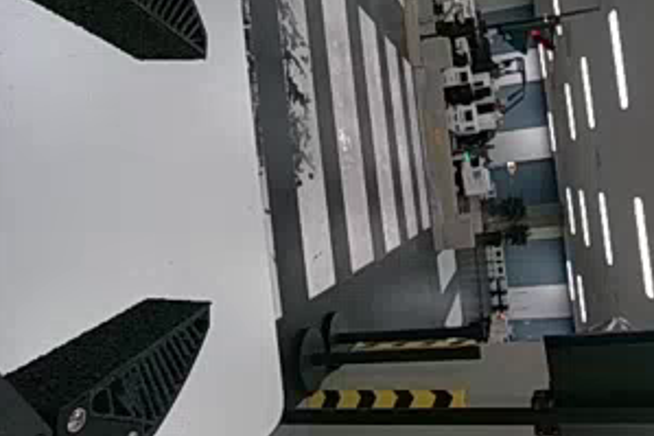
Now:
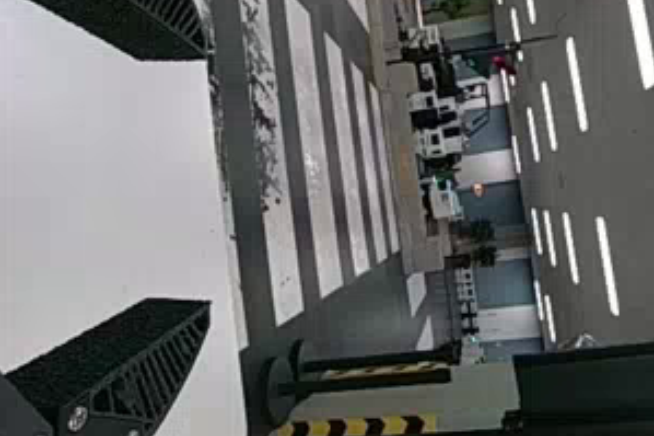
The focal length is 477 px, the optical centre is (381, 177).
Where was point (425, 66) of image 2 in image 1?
[460, 41]
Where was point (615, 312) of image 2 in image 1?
[650, 295]
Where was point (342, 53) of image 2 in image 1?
[376, 27]
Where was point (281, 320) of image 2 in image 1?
[313, 294]
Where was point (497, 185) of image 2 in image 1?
[531, 163]
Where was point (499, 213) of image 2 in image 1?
[533, 191]
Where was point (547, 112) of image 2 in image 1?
[586, 89]
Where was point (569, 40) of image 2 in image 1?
[612, 13]
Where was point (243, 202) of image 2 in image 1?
[278, 176]
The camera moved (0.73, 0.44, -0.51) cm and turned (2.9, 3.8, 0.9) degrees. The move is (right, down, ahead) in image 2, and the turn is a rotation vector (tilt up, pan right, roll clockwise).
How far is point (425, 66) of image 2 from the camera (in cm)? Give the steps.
Same point in image 1: (460, 41)
Lens distortion: small
Corrected for the turn = (460, 41) rotated by (-2.9, -3.8, -0.9) degrees = (425, 67)
Shift in y = 67 − 66 = 1 px, too small to triangulate
Depth by eye ≈ 928.2 cm
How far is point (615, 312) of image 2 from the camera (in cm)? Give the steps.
Same point in image 1: (650, 295)
Lens distortion: small
Corrected for the turn = (650, 295) rotated by (-2.9, -3.8, -0.9) degrees = (615, 312)
Shift in x = 615 − 615 = 0 px, too small to triangulate
Depth by eye ≈ 604.0 cm
